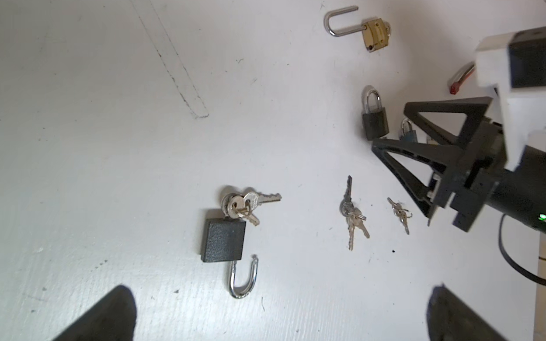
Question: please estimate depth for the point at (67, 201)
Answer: 18.6 centimetres.

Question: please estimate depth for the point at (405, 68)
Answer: 34.9 centimetres.

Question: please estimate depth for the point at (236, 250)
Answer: 23.8 centimetres.

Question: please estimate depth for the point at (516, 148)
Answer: 21.9 centimetres.

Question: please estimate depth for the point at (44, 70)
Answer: 17.3 centimetres.

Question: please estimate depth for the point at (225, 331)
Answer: 25.0 centimetres.

